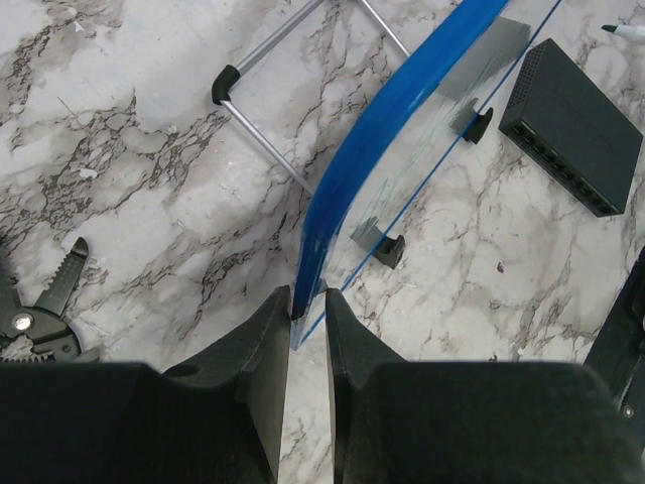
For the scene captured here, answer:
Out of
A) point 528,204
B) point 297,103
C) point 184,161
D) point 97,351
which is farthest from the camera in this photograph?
point 528,204

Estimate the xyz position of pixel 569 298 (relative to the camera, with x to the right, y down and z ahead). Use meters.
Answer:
(0.237, 0.051, 0.380)

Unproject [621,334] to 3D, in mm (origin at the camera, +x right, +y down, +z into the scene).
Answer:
(307, 91, 406)

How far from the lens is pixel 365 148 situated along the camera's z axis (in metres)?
0.078

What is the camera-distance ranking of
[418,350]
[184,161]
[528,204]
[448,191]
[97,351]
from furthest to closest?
[528,204] > [448,191] > [418,350] > [184,161] > [97,351]

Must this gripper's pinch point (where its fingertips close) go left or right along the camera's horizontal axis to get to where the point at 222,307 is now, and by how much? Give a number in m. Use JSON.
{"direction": "left", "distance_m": 0.057}

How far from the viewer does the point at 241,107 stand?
259 mm

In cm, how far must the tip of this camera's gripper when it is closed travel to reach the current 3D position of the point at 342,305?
2.8

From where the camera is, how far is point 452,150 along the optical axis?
334 millimetres

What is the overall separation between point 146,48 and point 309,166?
0.124 meters

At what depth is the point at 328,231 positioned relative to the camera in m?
0.093

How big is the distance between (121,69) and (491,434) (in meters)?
0.270

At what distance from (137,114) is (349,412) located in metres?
0.239

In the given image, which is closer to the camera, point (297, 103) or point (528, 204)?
point (297, 103)

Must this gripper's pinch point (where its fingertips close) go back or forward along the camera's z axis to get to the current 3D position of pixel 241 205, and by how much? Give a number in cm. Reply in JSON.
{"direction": "forward", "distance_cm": 10.5}

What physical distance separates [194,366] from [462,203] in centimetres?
29.9

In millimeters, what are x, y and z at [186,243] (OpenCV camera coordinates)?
(-84, -2, 238)

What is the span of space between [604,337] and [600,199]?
0.458 ft

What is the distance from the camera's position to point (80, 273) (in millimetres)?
213

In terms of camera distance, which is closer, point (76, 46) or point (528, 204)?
point (76, 46)

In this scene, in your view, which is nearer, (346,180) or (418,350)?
(346,180)

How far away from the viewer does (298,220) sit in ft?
0.885

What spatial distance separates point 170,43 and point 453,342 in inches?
11.55

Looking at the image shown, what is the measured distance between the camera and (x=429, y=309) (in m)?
0.310

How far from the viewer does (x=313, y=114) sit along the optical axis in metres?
0.280

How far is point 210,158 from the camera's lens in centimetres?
24.8

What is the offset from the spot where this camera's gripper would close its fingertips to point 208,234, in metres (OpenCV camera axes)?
(-0.066, -0.026, 0.094)
